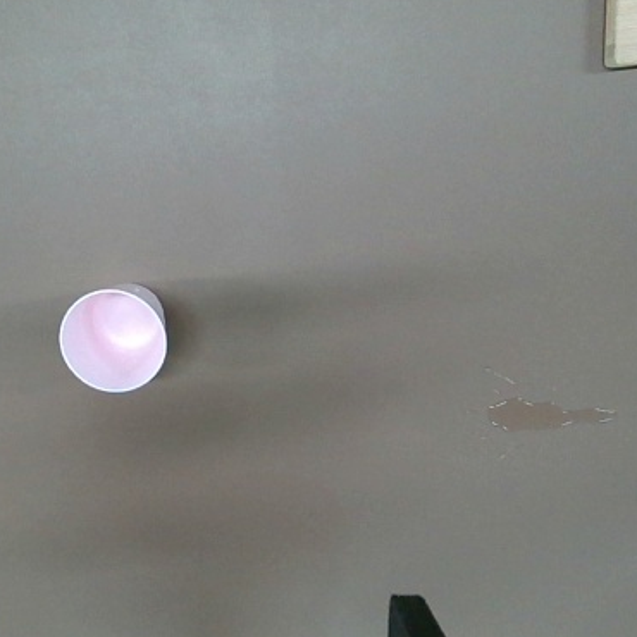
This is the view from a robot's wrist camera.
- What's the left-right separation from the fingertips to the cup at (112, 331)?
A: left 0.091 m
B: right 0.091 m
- A: left 0.091 m
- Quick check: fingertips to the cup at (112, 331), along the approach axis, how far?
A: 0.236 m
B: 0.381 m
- B: 0.381 m
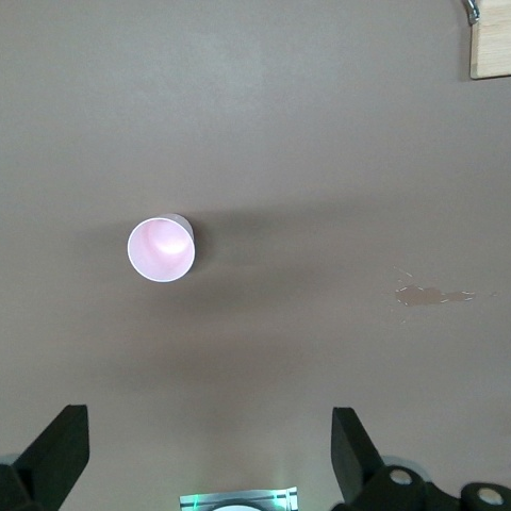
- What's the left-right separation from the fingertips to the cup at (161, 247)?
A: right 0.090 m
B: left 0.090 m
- B: left 0.090 m
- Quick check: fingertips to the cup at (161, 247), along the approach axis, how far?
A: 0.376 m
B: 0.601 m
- A: 0.376 m
